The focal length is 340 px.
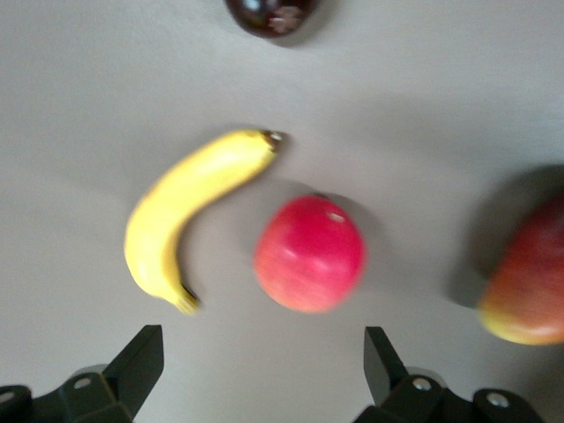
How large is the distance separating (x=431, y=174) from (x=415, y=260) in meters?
0.070

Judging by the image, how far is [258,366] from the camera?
34.4cm

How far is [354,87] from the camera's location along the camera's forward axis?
0.773 feet

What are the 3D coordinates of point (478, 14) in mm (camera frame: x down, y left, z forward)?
(-122, -118, 206)

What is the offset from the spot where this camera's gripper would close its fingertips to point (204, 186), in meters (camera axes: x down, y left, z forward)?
(-0.083, 0.048, 0.081)

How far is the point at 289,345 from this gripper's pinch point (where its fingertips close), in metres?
0.174

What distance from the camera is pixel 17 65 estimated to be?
0.938 ft

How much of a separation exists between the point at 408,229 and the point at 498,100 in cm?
10.5

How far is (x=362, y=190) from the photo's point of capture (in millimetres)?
259

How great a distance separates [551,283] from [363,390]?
0.198m

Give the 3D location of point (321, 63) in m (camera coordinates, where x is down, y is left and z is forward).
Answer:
(-0.105, -0.025, 0.235)

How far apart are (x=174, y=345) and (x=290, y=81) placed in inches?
11.34

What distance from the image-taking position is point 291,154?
26.2 centimetres

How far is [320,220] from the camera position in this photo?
0.217 metres

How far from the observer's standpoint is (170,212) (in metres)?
0.259

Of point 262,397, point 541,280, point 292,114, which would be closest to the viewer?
point 541,280

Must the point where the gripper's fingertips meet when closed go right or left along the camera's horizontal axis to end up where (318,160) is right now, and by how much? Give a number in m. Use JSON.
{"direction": "right", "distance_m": 0.036}

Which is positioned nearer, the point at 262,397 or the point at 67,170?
the point at 67,170

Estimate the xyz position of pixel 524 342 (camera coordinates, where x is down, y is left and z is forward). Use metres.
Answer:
(0.085, -0.161, 0.227)

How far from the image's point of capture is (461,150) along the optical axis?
0.234 m

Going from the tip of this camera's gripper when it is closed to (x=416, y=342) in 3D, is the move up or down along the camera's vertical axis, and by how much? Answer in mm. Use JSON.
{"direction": "down", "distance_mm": 48}

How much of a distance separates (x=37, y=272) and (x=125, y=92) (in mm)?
234

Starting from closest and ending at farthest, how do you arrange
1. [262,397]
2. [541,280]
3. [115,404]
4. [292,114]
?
[115,404] → [541,280] → [292,114] → [262,397]

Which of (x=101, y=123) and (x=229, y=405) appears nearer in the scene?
(x=101, y=123)

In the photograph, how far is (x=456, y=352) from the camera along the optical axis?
0.290 m

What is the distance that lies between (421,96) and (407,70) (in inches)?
0.76

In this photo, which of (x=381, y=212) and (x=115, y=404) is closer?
(x=115, y=404)
